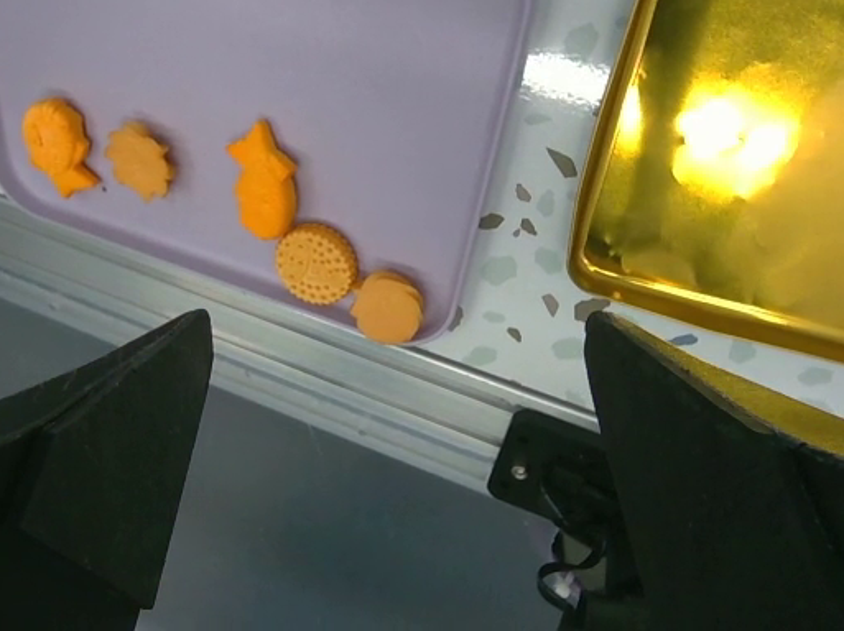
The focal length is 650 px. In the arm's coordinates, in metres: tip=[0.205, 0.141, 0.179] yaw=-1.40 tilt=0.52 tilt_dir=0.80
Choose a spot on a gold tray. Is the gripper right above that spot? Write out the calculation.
Gold tray: pixel (746, 204)
Spot straight below the gripper: (522, 124)
Offset right in the image ≈ 0.099 m
Offset up in the image ≈ -0.025 m
Image right, in the arm's axes = (cos(yaw), sin(yaw)) = (cos(-1.40), sin(-1.40)) = (0.170, -0.985)
Image up, in the arm's axes = (-sin(yaw), cos(yaw)) = (0.985, 0.170)
Move = offset right × image right + offset up × image up = 0.099 × (0.170, -0.985) + (-0.025) × (0.985, 0.170) = (-0.008, -0.102) m
Target = tip + move = (0.205, 0.141) + (-0.008, -0.102) = (0.197, 0.039) m
Distance to move = √((-0.008)² + (-0.102)²) = 0.102 m
Lined up (within 0.02 m)? 0.102 ≥ 0.02, so no
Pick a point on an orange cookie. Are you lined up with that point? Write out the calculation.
Orange cookie: pixel (315, 253)
Spot straight below the gripper: (522, 124)
Offset right in the image ≈ -0.105 m
Offset up in the image ≈ -0.077 m
Image right, in the arm's axes = (cos(yaw), sin(yaw)) = (cos(-1.40), sin(-1.40)) = (0.170, -0.985)
Image up, in the arm's axes = (-sin(yaw), cos(yaw)) = (0.985, 0.170)
Move = offset right × image right + offset up × image up = -0.105 × (0.170, -0.985) + (-0.077) × (0.985, 0.170) = (-0.094, 0.090) m
Target = tip + move = (0.205, 0.141) + (-0.094, 0.090) = (0.111, 0.231) m
Distance to move = √((-0.094)² + 0.090²) = 0.130 m
Lined up (within 0.02 m)? 0.130 ≥ 0.02, so no
